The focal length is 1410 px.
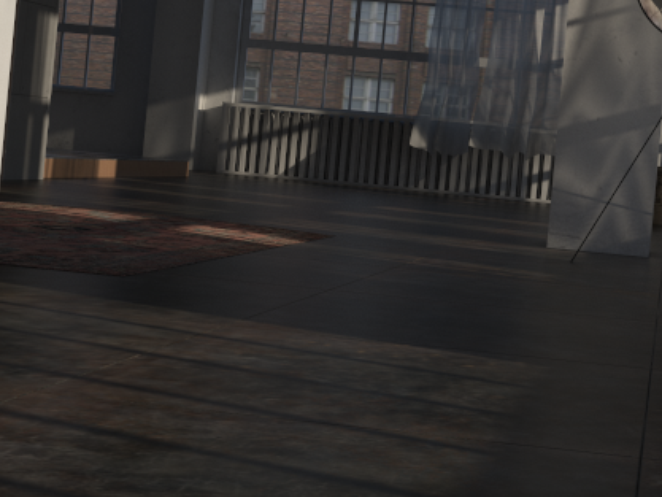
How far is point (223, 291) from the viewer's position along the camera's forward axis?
453 centimetres

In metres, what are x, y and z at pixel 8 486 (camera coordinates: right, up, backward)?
(-0.42, -0.32, -1.99)

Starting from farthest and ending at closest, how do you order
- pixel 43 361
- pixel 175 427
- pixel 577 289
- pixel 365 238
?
pixel 365 238 → pixel 577 289 → pixel 43 361 → pixel 175 427

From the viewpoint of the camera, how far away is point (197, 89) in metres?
17.5

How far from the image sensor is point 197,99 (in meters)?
17.5

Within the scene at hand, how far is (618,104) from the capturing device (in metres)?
7.88

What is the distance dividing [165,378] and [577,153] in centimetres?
541

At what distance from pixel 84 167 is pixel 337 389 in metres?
9.94

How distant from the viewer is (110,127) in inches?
714

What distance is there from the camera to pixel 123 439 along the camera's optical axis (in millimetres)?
2326

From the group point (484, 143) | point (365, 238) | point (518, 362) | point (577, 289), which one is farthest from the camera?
point (484, 143)

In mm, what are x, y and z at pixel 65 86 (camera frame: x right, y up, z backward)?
(-3287, 2046, -18202)

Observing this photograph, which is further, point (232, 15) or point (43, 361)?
point (232, 15)

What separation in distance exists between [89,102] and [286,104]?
253 cm

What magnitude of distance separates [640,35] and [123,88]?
11127mm

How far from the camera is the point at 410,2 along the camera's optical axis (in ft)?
56.1

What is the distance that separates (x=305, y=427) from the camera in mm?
2499

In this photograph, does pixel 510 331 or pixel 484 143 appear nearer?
pixel 510 331

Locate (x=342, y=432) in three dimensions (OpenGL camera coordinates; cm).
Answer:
(2, -32, -248)

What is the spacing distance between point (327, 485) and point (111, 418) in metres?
0.53

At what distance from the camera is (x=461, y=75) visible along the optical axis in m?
16.7

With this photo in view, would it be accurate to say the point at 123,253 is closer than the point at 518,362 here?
No

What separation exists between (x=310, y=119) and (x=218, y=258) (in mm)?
11611
